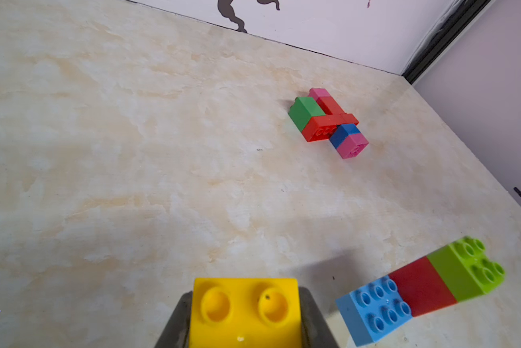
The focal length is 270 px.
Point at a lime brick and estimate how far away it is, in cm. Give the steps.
Location: (472, 275)
Edge pixels: (444, 283), (485, 255)
Size in the image = √((485 - 444)² + (283 - 255)²) = 50 px
Real size ≈ 3.5 cm
Distance = focal length × real size / size in the image = 270 × 3.5 / 50 = 18.9 cm
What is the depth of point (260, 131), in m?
0.36
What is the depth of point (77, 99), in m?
0.28
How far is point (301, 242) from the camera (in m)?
0.28
